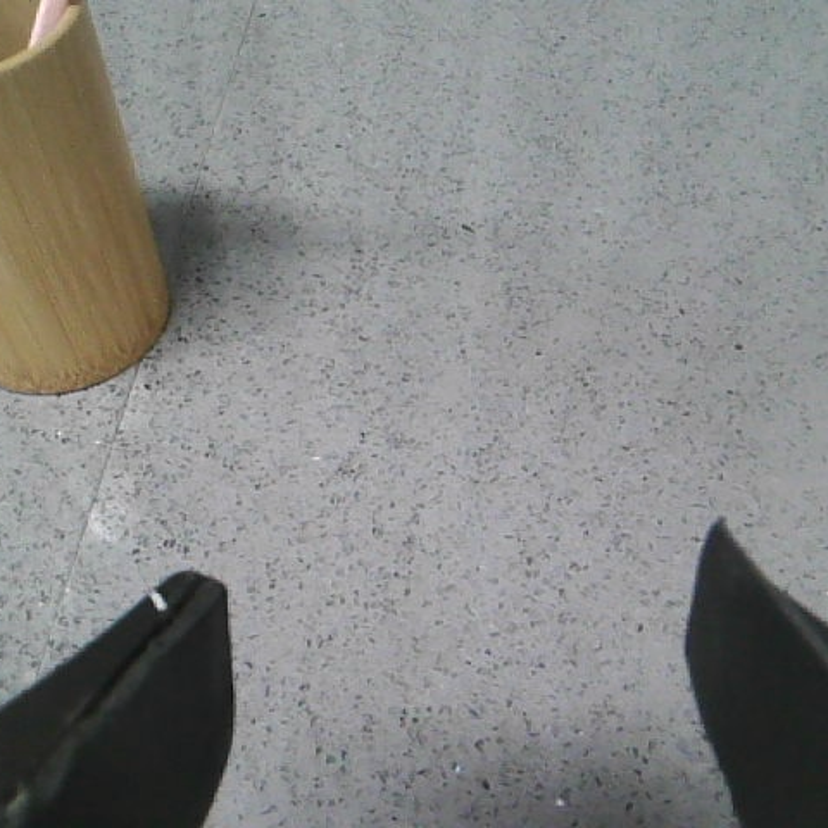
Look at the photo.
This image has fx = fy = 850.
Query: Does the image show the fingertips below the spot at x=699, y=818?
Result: No.
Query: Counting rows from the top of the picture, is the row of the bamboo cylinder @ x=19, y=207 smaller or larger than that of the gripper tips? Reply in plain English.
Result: The row number is smaller for the bamboo cylinder @ x=19, y=207.
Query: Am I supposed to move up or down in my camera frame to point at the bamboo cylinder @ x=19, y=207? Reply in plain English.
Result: From the wrist cam's viewpoint, getting the tool on the bamboo cylinder @ x=19, y=207 means going up.
